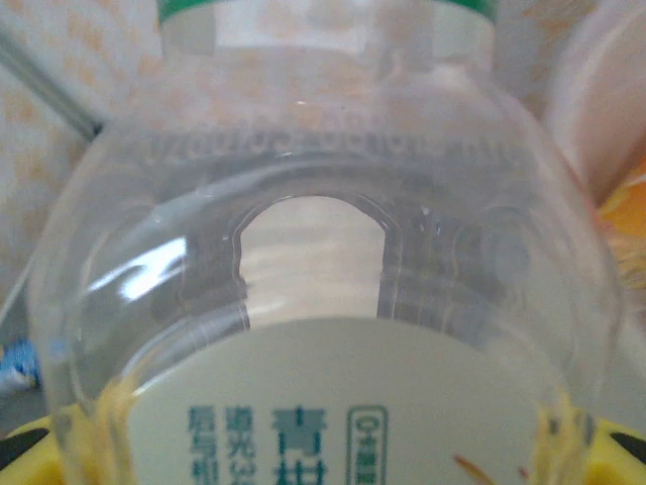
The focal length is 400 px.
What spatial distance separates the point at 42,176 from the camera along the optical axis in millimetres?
661

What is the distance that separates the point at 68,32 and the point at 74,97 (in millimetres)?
154

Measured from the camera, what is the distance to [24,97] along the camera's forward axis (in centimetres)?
61.8

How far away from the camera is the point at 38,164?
651 millimetres

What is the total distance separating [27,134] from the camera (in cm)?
63.0

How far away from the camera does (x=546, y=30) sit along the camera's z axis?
1.240 ft

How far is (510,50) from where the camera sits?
405mm

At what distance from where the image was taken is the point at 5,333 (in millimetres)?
536

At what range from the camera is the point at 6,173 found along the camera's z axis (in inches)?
23.98

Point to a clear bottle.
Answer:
[323,303]

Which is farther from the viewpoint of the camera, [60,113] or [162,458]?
[60,113]

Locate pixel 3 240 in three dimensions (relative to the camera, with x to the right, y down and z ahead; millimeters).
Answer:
(-510, 3, 616)

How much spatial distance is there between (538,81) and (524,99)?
28 millimetres

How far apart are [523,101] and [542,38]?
82 millimetres

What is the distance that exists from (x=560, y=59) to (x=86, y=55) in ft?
2.03

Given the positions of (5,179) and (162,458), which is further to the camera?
(5,179)

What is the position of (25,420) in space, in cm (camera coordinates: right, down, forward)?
(-36.3, 21.9, 47.1)

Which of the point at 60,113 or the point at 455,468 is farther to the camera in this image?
the point at 60,113
